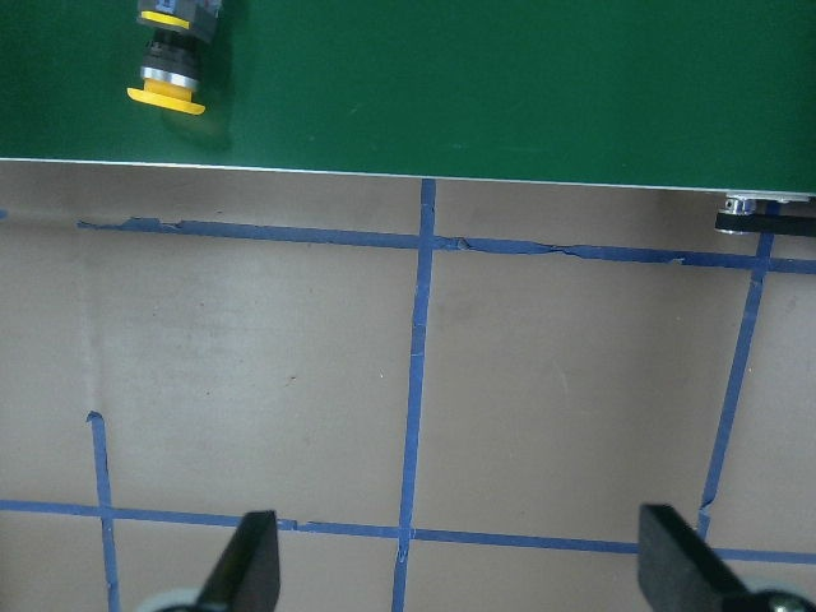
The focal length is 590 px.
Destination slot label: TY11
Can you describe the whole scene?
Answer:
A tan surface is marked with strips of blue tape that form a rough grid. A dark green panel runs across the top, with a yellow-tipped device at the upper left and a small metal and black fitting at the right. Two dark gripper fingers show at the bottom edge.
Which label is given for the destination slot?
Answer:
TY11
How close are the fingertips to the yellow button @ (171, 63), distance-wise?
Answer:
28.1cm
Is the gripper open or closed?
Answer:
The gripper is open.
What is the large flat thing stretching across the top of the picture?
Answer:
A dark green panel
